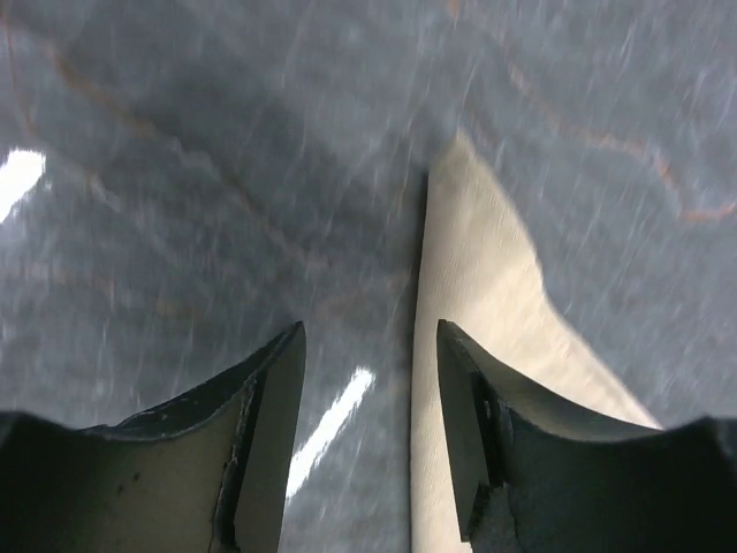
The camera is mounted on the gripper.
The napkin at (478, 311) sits 7 in from the camera.
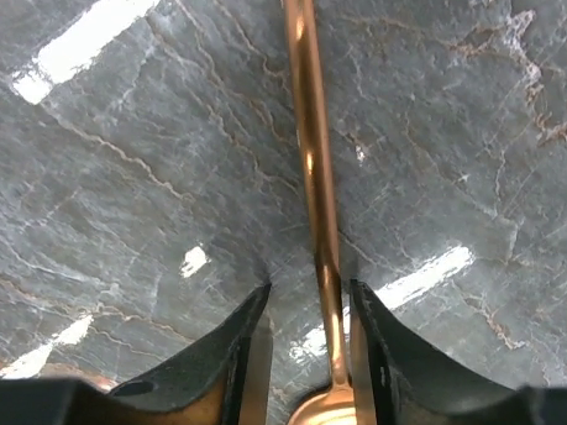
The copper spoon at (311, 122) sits 5 in from the camera.
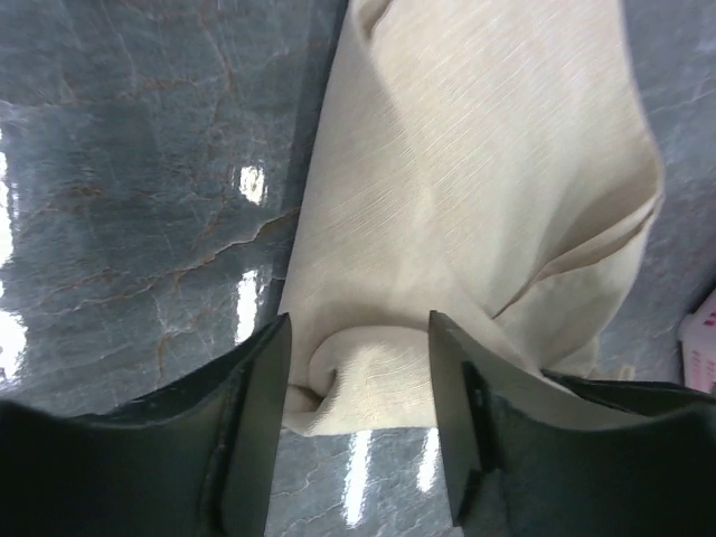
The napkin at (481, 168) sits 8 in from the camera.
